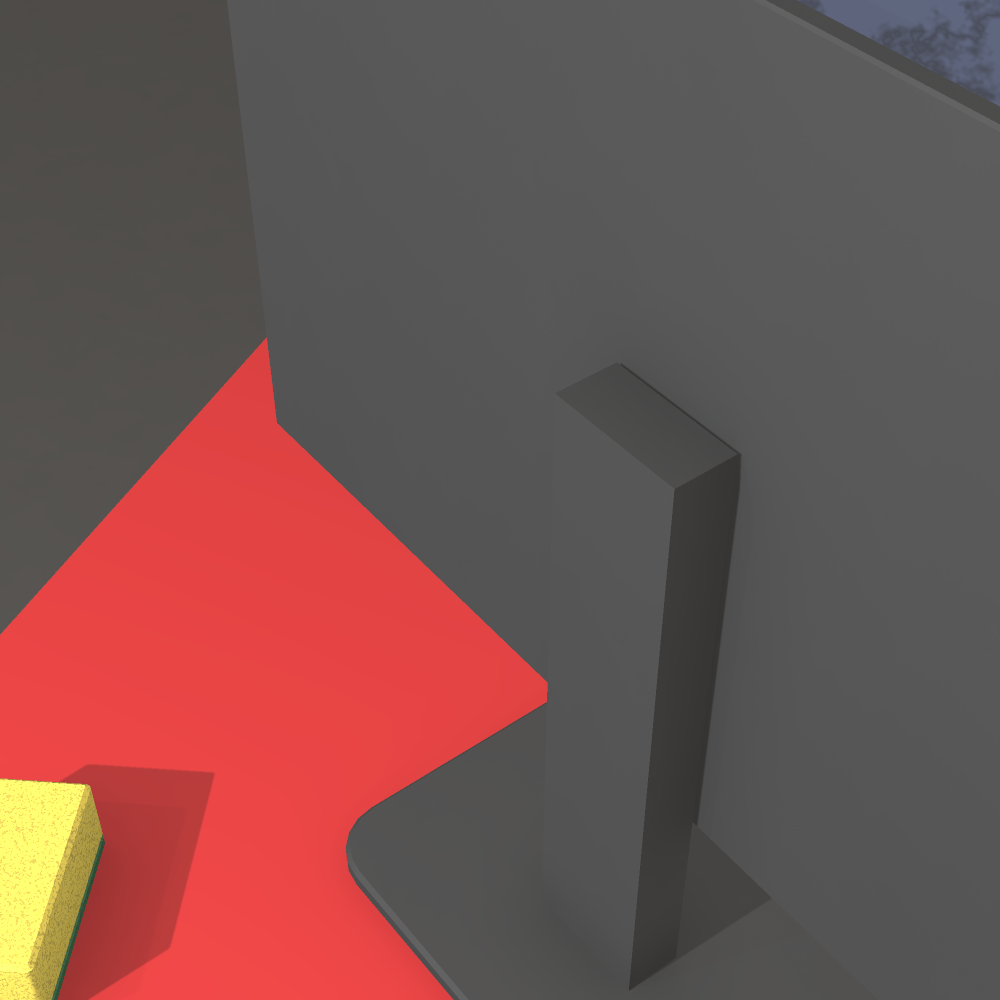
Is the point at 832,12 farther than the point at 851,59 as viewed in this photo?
Yes

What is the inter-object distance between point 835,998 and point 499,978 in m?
0.13

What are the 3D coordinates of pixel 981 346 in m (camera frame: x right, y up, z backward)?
(0.115, 0.037, -0.412)

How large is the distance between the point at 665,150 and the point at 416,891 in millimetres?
362

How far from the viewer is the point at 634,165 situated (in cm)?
49.3

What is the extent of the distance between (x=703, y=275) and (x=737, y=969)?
12.76 inches

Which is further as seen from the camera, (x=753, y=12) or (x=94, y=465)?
(x=94, y=465)

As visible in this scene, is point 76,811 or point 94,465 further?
point 94,465

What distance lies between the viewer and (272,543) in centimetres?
88.2

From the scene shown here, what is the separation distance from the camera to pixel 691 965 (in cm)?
69.1

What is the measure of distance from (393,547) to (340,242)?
0.25 metres

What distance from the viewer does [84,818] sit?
71.3cm

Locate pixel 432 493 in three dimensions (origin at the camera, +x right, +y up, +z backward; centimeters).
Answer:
(-2.7, 0.3, -69.7)

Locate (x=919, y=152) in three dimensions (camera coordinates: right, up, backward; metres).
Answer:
(0.098, 0.081, -0.401)

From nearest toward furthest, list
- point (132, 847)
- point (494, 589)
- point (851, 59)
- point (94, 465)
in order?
point (851, 59), point (494, 589), point (132, 847), point (94, 465)

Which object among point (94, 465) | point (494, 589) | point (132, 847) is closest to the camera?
point (494, 589)

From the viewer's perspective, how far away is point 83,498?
2044 mm

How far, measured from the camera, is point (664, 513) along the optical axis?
1.668 feet

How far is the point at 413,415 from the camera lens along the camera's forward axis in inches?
26.78

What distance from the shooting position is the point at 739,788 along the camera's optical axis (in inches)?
23.49

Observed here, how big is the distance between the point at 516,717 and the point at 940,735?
0.33 metres

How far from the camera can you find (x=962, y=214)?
0.40 metres

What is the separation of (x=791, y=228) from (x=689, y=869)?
356 millimetres
